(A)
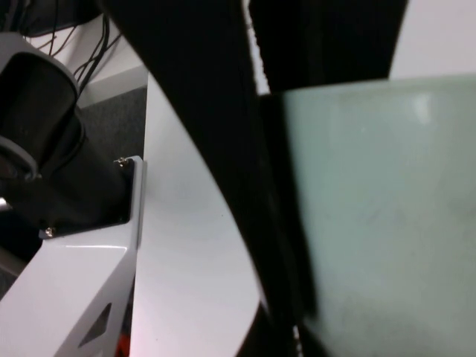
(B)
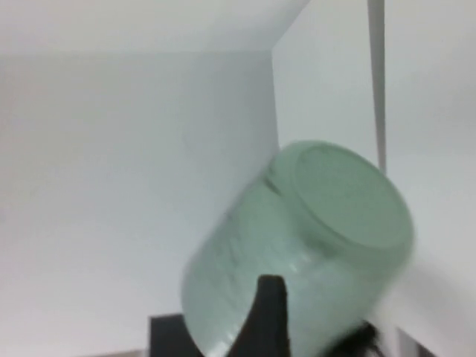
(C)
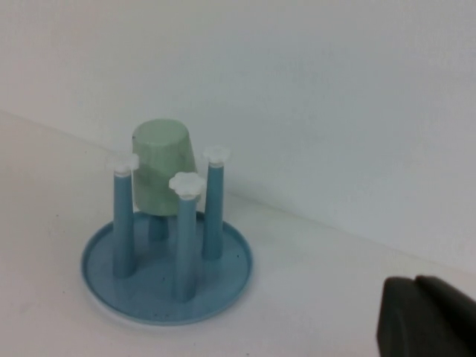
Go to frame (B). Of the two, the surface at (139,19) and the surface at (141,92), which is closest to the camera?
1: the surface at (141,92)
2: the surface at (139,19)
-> 2
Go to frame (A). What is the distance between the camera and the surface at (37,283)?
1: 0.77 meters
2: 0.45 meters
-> 2
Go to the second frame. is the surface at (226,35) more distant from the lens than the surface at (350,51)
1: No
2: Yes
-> 2
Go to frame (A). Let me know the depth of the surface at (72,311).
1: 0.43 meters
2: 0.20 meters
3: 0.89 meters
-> 1
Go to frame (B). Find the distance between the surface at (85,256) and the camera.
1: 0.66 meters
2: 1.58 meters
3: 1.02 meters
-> 3
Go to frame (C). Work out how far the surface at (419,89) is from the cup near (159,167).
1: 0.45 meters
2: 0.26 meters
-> 2
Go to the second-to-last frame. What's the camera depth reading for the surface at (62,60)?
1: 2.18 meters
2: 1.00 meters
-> 2
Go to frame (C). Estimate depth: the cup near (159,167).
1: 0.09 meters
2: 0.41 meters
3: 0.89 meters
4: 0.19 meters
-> 2
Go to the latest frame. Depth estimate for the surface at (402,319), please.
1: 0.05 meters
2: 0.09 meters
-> 2
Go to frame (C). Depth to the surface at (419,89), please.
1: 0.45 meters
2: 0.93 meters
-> 1
